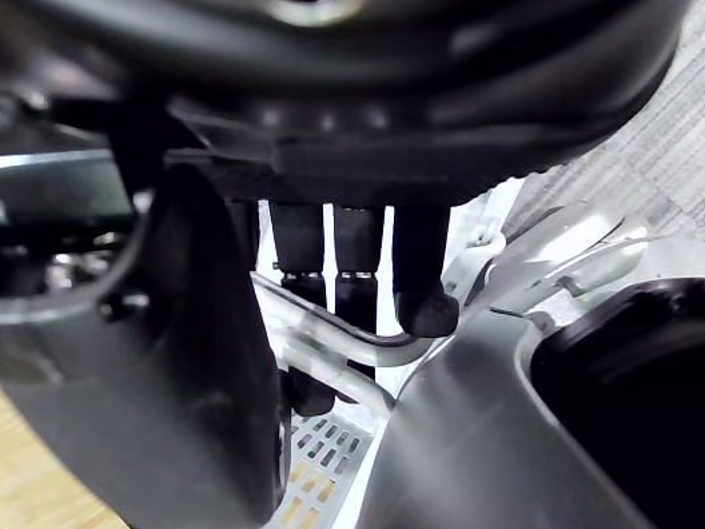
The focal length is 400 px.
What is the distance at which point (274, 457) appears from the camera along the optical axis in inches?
2.96

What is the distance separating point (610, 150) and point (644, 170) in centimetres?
5.1

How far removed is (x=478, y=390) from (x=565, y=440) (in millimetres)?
31

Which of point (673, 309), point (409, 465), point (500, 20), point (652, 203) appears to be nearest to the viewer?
point (500, 20)

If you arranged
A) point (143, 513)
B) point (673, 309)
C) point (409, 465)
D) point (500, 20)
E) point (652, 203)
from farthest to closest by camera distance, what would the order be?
point (652, 203)
point (673, 309)
point (409, 465)
point (143, 513)
point (500, 20)

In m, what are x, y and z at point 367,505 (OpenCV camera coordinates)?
(0.004, 0.063, 0.105)

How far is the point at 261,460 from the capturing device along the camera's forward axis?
0.07 metres

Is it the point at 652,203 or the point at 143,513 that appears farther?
the point at 652,203

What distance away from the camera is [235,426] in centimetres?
6.1

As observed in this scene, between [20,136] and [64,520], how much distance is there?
32.3 centimetres

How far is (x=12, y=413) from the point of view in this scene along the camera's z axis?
29.7cm

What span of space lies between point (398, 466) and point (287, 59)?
96mm

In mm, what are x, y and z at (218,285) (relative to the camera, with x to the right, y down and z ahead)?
(-18, 3, 56)

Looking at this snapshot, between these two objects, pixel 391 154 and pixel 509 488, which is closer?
pixel 391 154

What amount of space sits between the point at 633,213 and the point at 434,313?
0.57 m

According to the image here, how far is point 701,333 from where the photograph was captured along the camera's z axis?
5.15 inches

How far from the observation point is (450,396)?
118mm

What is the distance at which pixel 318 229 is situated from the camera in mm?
121

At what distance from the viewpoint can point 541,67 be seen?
0.05 metres

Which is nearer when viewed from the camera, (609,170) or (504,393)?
(504,393)

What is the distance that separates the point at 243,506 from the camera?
0.231ft

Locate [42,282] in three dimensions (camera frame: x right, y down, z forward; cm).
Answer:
(-3.6, 0.2, 4.9)
